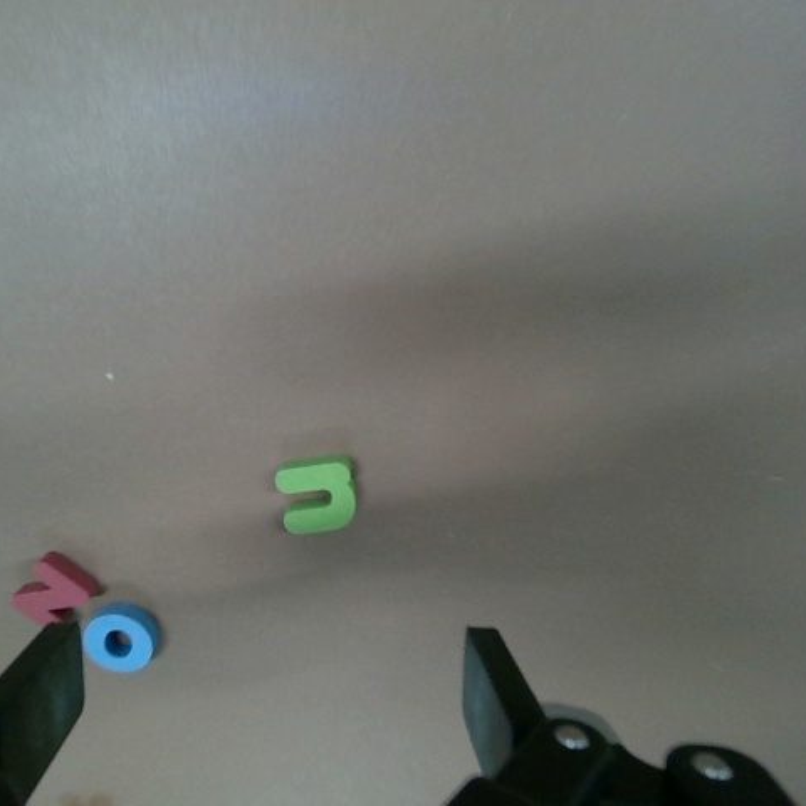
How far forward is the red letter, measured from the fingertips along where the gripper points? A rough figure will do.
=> The red letter is 6 centimetres ahead.
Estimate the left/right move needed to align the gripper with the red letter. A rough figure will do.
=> Approximately 8 centimetres left.
